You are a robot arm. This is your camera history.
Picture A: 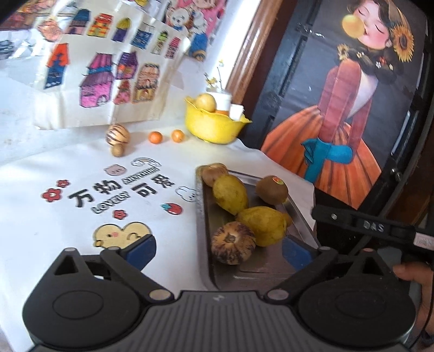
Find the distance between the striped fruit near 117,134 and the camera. 13.8 inches.
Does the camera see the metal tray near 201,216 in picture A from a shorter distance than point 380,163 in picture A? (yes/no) Yes.
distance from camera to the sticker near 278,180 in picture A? 14.8 inches.
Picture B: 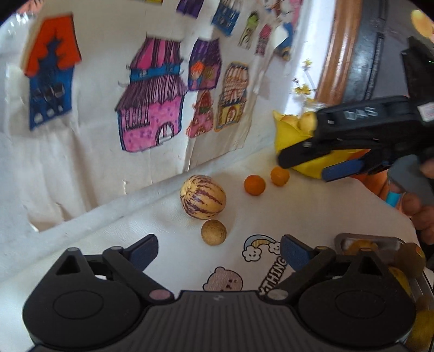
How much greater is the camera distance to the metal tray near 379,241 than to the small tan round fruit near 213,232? 1.8 inches.
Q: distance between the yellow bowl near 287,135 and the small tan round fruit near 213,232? 10.9 inches.
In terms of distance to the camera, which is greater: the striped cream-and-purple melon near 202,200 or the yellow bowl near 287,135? The yellow bowl.
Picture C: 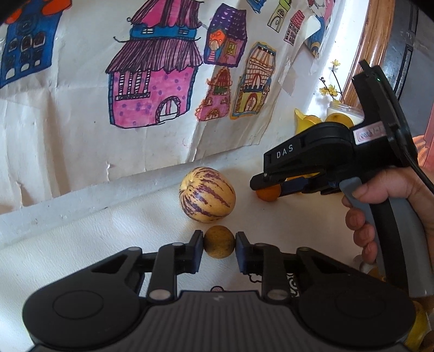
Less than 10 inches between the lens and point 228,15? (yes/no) Yes.
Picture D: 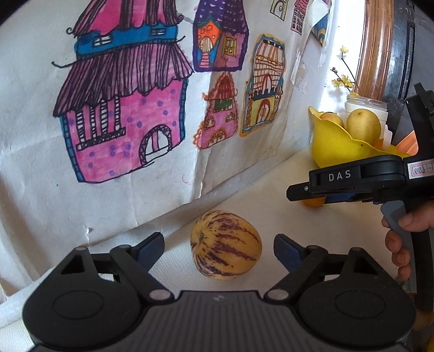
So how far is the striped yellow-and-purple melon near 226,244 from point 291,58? 8.7 inches.
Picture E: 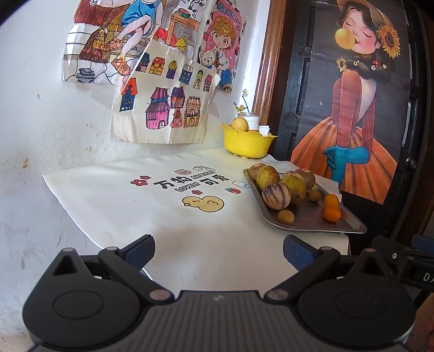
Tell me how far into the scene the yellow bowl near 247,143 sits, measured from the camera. 26.4 inches.
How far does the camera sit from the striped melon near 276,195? 12.6 inches.
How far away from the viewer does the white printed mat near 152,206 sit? 10.9 inches.
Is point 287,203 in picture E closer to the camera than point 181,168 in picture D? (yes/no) No.
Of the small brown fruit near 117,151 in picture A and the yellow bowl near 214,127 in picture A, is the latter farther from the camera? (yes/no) Yes.
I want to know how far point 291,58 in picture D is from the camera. 7.7 inches.
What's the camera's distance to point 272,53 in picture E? 27.5 inches.
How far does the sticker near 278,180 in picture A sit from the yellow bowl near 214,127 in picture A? 10.2 inches.
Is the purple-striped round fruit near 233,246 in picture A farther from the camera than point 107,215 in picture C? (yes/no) Yes.
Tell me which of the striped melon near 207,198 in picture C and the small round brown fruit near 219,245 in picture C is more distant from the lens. The striped melon.
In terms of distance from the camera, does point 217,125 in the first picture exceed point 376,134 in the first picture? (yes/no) No.
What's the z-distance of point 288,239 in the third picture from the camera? 8.2 inches.
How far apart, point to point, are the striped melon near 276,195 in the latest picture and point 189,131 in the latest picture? 15.7 inches.
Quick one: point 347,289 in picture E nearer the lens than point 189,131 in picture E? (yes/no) Yes.
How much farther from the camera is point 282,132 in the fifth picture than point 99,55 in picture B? 34.9 inches.
